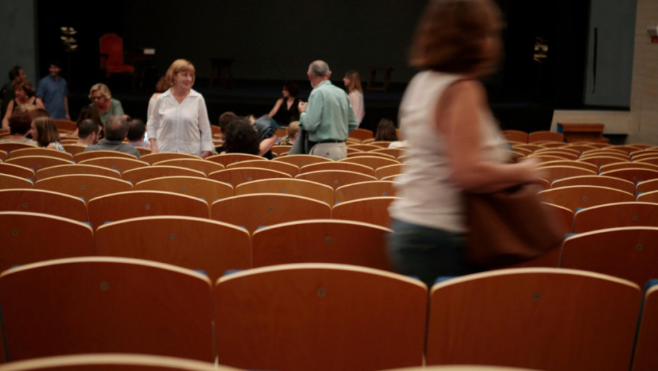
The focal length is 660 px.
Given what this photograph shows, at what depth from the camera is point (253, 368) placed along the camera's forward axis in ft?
5.40

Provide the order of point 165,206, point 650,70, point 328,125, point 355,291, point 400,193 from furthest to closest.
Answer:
1. point 650,70
2. point 328,125
3. point 165,206
4. point 400,193
5. point 355,291

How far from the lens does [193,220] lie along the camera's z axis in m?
2.20

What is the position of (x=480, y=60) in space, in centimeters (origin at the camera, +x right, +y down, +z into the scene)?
(40, -33, 176)

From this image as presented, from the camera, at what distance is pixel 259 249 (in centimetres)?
221

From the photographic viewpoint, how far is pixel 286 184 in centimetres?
342

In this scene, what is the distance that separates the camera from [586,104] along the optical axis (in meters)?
13.2

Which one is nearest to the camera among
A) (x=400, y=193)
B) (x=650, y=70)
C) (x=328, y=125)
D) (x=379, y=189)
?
(x=400, y=193)

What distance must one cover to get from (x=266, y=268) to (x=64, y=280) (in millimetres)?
484

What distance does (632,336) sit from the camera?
163 centimetres

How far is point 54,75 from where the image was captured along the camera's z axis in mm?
10633

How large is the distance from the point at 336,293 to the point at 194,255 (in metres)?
0.84

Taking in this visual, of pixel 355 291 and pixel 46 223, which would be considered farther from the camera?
pixel 46 223

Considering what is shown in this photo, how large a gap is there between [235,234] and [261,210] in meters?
0.68

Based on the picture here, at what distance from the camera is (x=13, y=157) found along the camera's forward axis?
4.62m

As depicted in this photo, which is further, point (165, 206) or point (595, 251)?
point (165, 206)

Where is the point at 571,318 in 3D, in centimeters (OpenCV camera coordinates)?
(59, 32, 160)

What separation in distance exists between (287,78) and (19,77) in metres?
9.19

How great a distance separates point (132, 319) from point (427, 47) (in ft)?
3.42

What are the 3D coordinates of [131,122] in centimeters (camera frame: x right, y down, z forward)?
(-175, -56, 590)

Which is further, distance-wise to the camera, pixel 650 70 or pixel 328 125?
pixel 650 70

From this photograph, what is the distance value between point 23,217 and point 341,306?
1.27 metres

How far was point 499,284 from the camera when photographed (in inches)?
61.8
